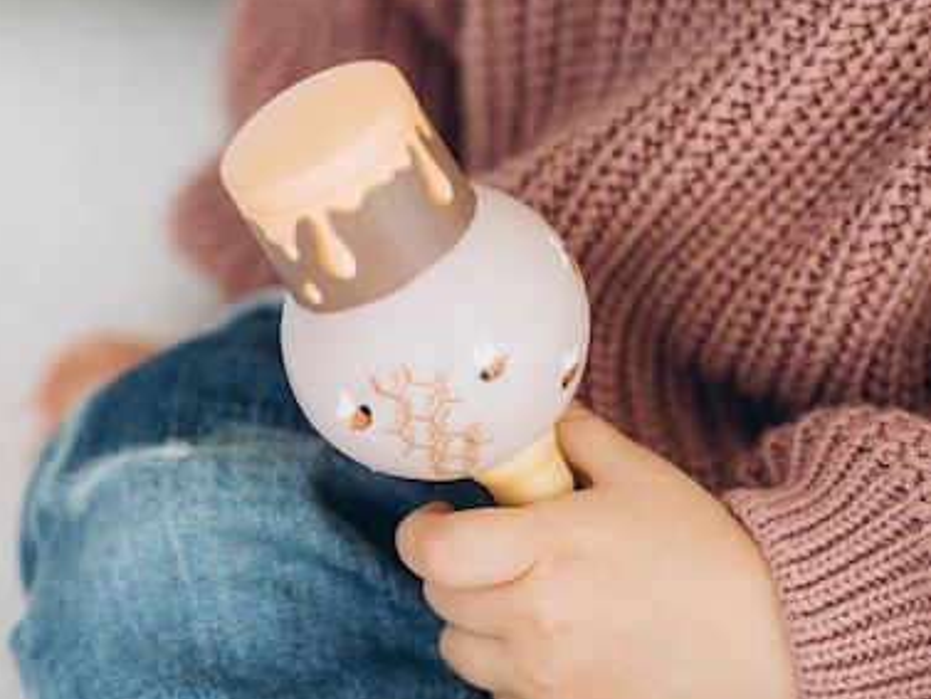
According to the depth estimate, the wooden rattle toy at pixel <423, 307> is 20 inches from the camera.
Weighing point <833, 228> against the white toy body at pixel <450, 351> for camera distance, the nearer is the white toy body at pixel <450, 351>.
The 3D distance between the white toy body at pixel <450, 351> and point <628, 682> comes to 4 inches.
